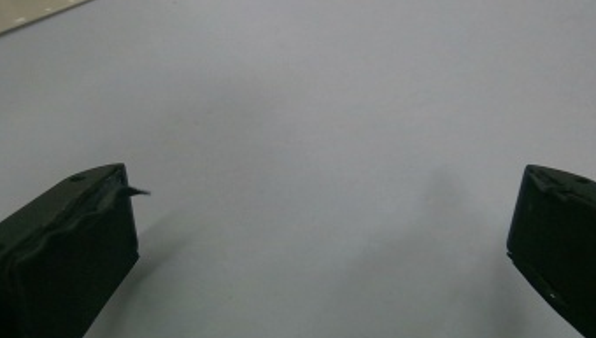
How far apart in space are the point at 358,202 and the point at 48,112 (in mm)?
102

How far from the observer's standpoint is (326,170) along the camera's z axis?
0.117m

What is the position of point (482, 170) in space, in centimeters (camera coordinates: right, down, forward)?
(5.9, 0.1, 12.2)

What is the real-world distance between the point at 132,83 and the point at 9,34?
51 millimetres

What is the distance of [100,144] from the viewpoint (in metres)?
0.117

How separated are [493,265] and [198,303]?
3.22 inches

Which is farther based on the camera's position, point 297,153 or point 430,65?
point 430,65

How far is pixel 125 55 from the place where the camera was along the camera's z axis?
0.135 meters

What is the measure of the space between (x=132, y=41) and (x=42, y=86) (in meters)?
0.034

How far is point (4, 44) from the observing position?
0.134m

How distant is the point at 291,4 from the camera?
0.155 m

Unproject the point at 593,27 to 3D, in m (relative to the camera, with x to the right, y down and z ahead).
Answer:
(0.125, -0.060, 0.162)

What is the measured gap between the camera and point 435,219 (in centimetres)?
11.2

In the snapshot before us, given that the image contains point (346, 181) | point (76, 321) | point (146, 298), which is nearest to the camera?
point (76, 321)

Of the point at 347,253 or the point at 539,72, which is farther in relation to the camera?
the point at 539,72

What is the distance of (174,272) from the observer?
0.325 ft

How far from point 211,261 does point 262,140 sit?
0.041m

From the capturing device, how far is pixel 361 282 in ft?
0.332

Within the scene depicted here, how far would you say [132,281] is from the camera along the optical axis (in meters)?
0.097

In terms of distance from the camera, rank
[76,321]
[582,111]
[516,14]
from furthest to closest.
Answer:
1. [516,14]
2. [582,111]
3. [76,321]

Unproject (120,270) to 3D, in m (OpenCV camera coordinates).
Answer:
(-0.038, 0.022, 0.079)

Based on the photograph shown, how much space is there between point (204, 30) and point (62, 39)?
0.050m

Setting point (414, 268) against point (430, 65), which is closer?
point (414, 268)
